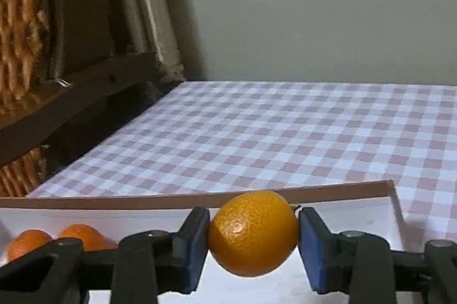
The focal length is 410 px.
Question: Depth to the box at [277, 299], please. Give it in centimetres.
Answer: Approximately 21 centimetres

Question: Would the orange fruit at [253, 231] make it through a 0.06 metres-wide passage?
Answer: Yes

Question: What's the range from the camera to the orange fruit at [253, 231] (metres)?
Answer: Approximately 0.12 metres

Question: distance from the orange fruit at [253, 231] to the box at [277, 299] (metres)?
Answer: Approximately 0.11 metres

